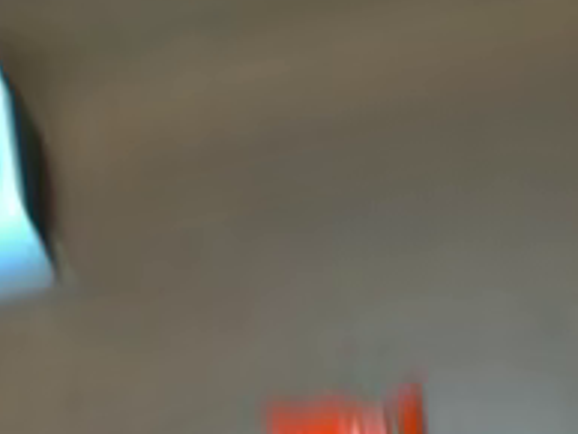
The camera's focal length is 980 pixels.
The 3D distance between point (324, 312) and point (127, 190) comes to 0.169 m.
Seen from the camera, point (405, 384) lies at a depth of 0.533 m.
Point (324, 312) sits 0.568 m from the camera.
The actual distance between point (321, 109) and point (178, 333) is close to 0.179 m.
